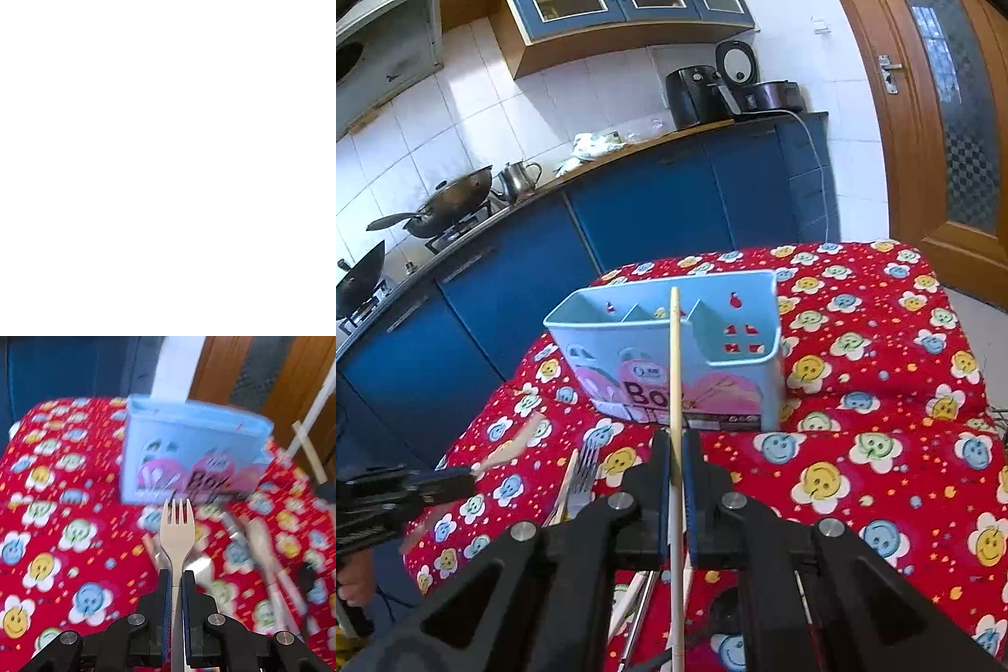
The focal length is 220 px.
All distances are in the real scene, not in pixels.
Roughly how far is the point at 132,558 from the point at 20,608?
121 mm

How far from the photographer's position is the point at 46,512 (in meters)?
0.219

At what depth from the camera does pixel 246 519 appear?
0.906 feet

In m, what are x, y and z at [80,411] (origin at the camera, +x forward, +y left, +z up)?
(0.393, 0.178, 0.190)

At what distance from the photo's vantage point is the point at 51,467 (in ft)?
0.882

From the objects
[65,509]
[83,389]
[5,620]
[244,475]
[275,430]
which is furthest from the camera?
[275,430]

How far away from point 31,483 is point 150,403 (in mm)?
177

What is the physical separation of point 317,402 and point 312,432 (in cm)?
24.2

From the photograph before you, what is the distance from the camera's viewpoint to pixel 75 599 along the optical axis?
16.7cm

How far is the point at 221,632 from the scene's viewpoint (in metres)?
0.067

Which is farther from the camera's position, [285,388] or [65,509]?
[285,388]

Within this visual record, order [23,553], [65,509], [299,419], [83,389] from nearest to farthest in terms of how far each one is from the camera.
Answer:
[23,553], [65,509], [83,389], [299,419]

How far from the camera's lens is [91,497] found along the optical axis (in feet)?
0.876

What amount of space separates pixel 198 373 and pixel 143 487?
1.459 metres

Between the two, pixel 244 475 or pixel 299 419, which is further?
pixel 299 419

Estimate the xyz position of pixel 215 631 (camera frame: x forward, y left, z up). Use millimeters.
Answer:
(68, -17, -45)

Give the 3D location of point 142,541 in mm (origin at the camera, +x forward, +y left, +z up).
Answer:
(221, 26, -38)

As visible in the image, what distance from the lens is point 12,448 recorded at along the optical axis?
0.274 metres

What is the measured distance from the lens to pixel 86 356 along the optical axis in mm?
700

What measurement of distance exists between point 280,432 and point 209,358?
2.465ft

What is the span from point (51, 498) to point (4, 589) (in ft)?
0.417

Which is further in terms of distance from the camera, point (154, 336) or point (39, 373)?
point (154, 336)

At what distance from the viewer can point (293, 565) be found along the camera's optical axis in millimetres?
236
